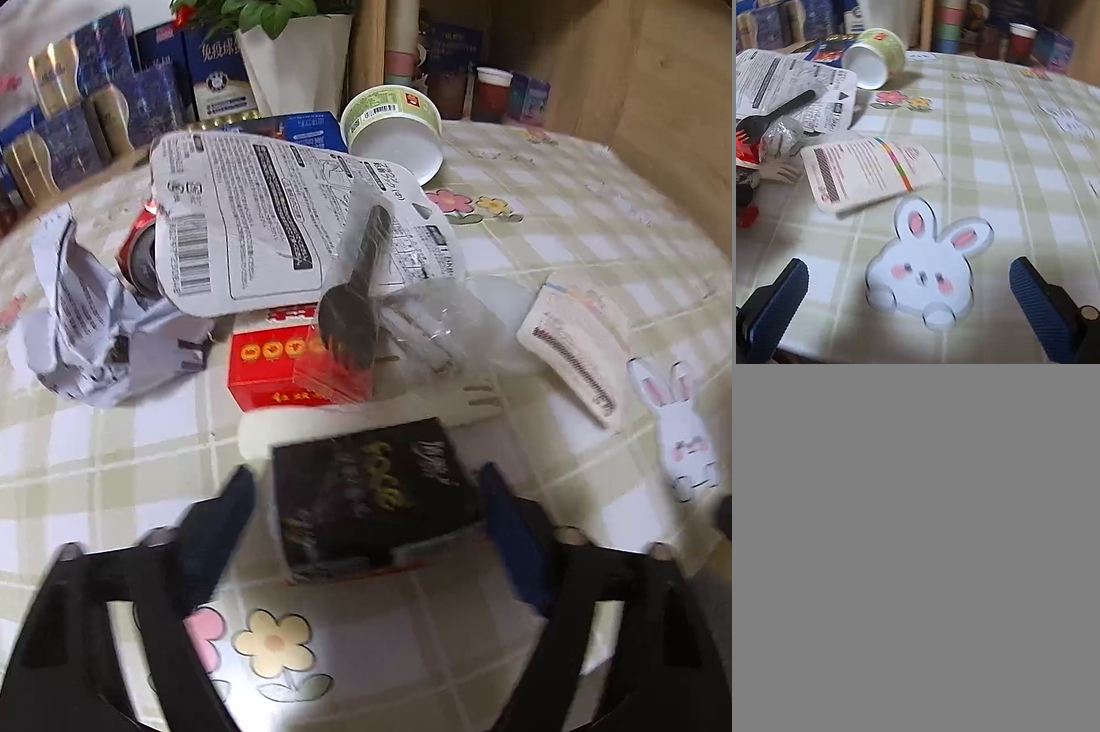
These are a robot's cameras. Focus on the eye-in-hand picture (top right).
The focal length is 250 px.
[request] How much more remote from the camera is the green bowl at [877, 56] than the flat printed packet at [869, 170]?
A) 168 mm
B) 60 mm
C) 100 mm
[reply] C)
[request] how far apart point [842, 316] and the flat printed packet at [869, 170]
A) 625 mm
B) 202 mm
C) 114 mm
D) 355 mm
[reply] C)
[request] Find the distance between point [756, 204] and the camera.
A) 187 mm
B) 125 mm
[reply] A)
